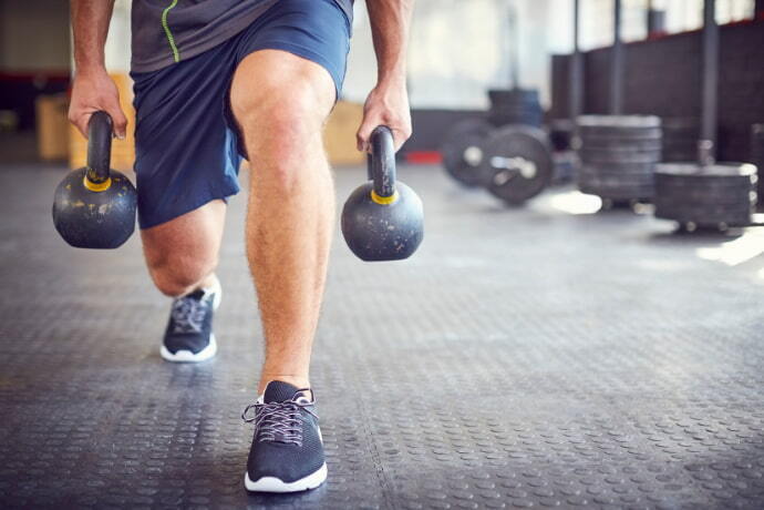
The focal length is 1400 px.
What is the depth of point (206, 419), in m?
3.377
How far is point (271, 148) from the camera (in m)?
3.085
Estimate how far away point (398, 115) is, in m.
3.313
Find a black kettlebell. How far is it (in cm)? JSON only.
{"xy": [95, 196], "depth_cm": 338.9}
